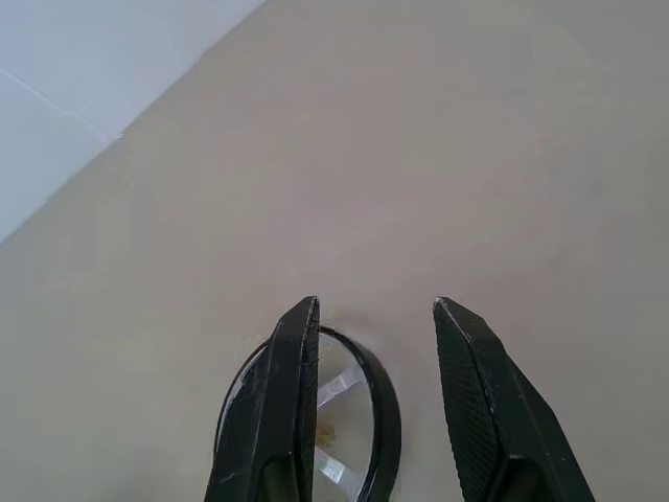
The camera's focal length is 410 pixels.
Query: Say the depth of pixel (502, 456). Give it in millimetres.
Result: Seen from the camera, pixel (502, 456) lies at a depth of 61 mm.
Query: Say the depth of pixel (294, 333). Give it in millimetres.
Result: Seen from the camera, pixel (294, 333) lies at a depth of 81 mm.
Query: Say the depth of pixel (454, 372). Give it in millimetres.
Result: Seen from the camera, pixel (454, 372) lies at a depth of 84 mm.
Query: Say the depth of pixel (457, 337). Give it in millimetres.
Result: Seen from the camera, pixel (457, 337) lies at a depth of 84 mm.
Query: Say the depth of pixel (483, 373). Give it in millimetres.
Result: Seen from the camera, pixel (483, 373) lies at a depth of 71 mm.
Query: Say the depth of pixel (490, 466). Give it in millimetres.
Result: Seen from the camera, pixel (490, 466) lies at a depth of 64 mm.
